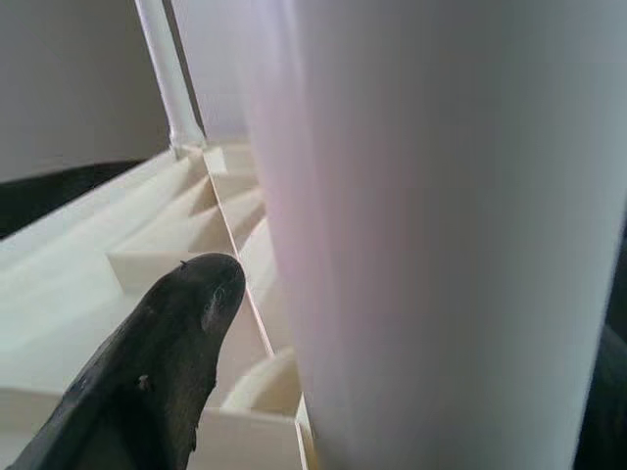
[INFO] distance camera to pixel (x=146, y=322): 6.6 centimeters
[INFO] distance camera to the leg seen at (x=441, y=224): 5.2 centimeters
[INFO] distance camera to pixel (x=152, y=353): 6.2 centimeters
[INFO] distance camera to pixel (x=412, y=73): 4.4 centimeters
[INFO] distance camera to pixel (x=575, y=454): 6.3 centimeters
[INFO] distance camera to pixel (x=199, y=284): 7.8 centimeters
